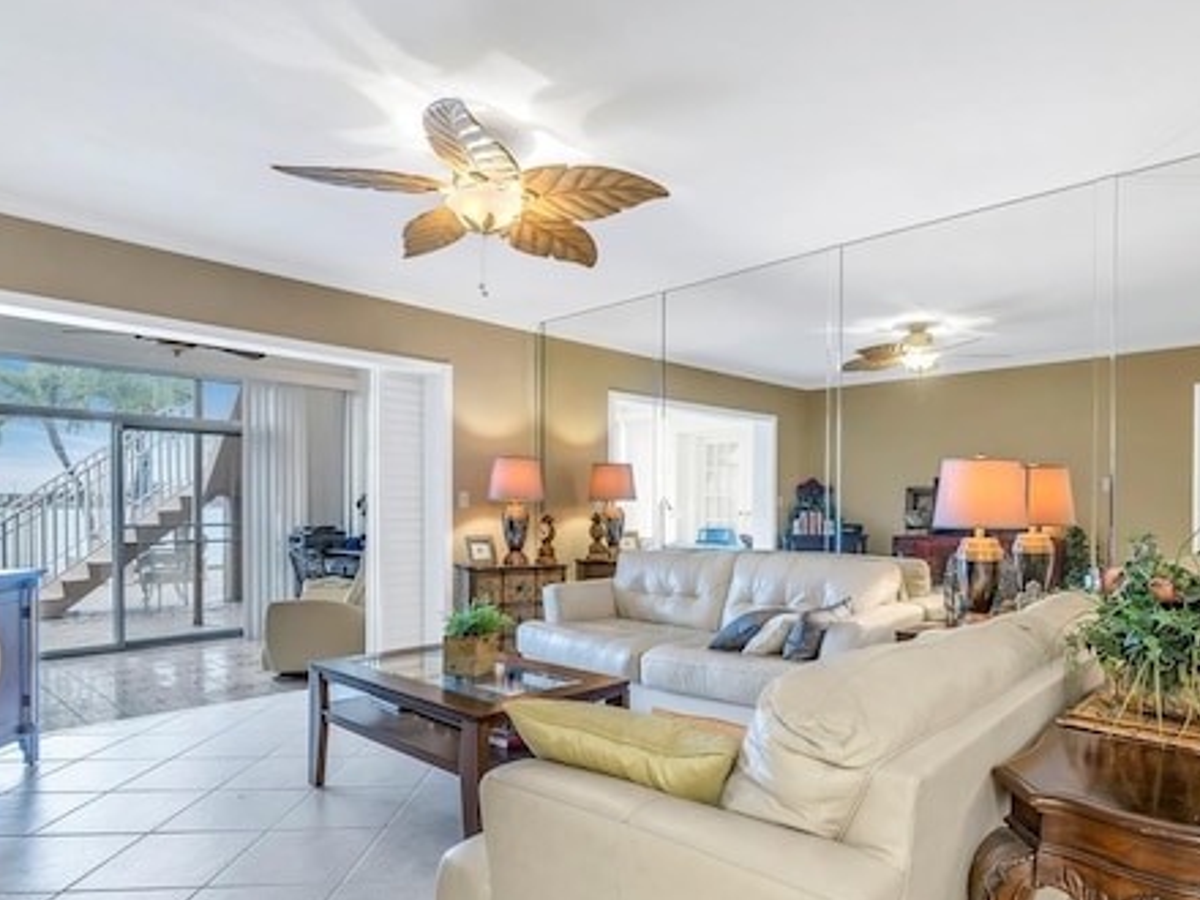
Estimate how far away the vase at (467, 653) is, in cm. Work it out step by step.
Edges: (443, 655), (499, 655)
True span ≈ 22.5 cm
Span in the image = 499 − 443 = 56 px
Focal length ≈ 770 px
Depth = focal length × true span / span in the image = 770 × 22.5 / 56 = 309.4 cm
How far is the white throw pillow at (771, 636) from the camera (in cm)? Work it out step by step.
Edges: (741, 652), (801, 614)
True span ≈ 34.2 cm
Span in the image = √((801 − 741)² + (652 − 614)²) = 71 px
Depth = focal length × true span / span in the image = 770 × 34.2 / 71 = 370.9 cm
